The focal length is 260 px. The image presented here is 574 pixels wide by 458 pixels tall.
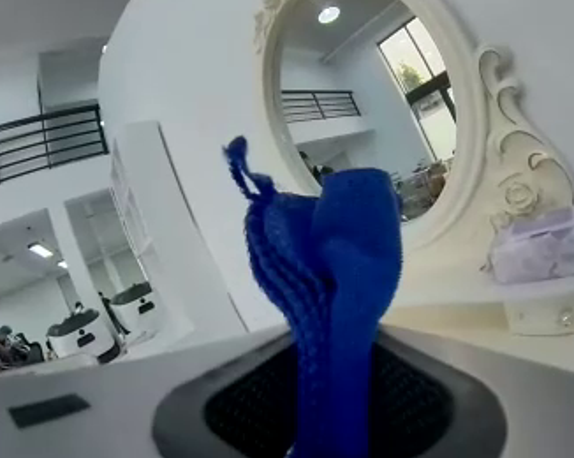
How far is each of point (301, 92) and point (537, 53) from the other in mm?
504

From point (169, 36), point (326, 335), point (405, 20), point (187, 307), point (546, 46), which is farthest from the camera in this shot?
point (187, 307)

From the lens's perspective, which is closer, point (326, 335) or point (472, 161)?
point (326, 335)

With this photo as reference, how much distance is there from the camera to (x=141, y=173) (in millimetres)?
1309

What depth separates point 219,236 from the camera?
1.221m

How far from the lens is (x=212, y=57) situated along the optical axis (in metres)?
0.791

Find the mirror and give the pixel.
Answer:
(360, 108)

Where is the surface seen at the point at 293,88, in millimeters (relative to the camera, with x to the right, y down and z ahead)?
(6, -348, 610)

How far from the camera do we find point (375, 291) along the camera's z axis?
0.287ft

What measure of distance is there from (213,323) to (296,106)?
45.33 inches

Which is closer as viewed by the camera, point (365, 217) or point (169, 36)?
point (365, 217)

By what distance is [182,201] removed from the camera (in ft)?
4.596

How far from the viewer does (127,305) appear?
2325mm

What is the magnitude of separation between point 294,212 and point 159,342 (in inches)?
65.57

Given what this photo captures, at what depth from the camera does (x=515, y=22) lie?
0.217 meters

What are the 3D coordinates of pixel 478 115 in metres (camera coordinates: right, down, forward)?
(0.281, -0.164, 0.306)

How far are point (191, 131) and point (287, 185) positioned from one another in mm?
636

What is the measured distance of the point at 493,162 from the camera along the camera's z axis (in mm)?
317
